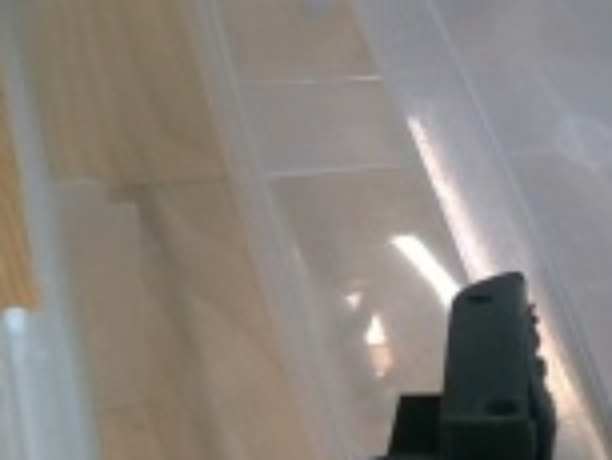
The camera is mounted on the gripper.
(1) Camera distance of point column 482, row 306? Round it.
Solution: The camera is 10 centimetres from point column 482, row 306.
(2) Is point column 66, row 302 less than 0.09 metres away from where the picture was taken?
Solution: nope
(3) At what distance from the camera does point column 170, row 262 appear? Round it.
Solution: Around 33 centimetres.
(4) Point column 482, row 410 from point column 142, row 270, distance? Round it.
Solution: Straight line: 26 centimetres.
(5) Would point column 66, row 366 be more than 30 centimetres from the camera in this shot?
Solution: nope
